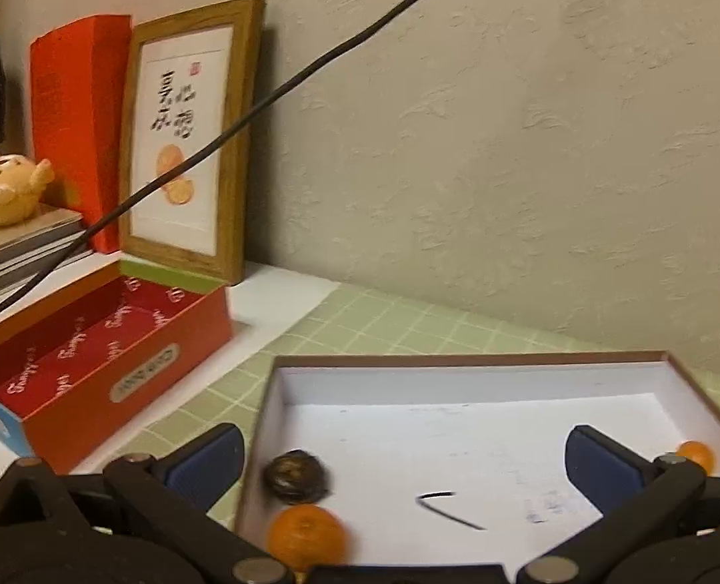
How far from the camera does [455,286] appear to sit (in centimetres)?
53.4

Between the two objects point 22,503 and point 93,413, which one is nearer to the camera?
point 22,503

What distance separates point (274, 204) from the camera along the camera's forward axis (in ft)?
2.033

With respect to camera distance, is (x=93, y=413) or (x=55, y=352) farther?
(x=55, y=352)

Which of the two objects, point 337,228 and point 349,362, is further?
point 337,228

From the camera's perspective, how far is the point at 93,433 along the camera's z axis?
317mm

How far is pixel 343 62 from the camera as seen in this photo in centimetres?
50.2

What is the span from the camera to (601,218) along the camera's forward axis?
429 millimetres

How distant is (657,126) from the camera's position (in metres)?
0.371

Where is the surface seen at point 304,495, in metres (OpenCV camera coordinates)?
(-0.035, 0.120, 0.277)

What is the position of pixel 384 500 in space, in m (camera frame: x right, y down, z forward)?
(0.013, 0.128, 0.287)

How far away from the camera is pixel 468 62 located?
1.438 feet

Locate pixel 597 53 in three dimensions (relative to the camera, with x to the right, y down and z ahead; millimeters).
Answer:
(208, -220, 375)

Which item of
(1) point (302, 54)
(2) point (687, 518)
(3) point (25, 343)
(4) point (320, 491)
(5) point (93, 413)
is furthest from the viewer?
(1) point (302, 54)

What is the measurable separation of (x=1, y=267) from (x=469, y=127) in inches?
24.80

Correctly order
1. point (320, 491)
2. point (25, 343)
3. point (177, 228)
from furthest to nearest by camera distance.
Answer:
point (177, 228) > point (25, 343) > point (320, 491)

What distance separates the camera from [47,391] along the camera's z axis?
38.3cm

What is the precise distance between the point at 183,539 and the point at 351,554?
21.5cm

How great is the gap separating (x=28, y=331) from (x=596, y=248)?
0.563m

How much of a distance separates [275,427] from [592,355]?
0.821ft

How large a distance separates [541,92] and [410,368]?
0.281 meters

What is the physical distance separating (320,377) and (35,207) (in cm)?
61.6

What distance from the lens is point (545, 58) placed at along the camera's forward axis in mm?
401
